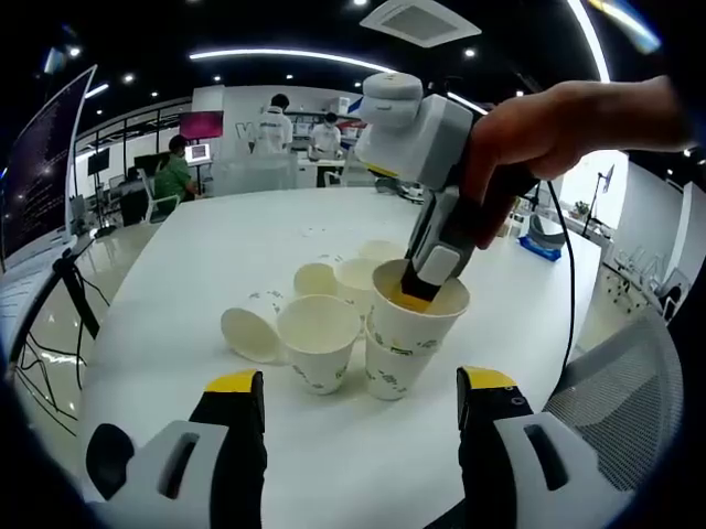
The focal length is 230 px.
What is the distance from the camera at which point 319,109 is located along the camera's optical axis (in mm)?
4113

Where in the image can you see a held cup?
[419,312]

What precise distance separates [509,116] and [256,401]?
200mm

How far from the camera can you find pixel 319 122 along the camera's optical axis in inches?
166.32

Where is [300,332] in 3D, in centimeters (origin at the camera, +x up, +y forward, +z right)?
(-5.8, 19.0, -5.0)

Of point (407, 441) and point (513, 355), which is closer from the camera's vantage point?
point (407, 441)

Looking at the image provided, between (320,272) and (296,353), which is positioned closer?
(296,353)

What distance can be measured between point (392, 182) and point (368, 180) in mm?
1461

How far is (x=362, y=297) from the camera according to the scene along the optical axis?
244 mm

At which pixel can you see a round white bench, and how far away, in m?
(166,332), 0.235 m

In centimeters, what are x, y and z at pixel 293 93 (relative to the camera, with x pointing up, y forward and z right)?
(349.8, 369.3, -133.0)

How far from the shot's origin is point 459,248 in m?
0.151

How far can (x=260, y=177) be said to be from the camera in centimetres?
98.6

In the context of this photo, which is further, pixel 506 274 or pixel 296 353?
pixel 506 274

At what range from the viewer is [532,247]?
0.651 m

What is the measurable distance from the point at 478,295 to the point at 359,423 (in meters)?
0.323

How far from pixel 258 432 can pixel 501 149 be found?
18.9 cm

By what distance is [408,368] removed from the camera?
0.175 meters

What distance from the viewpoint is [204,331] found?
256 millimetres
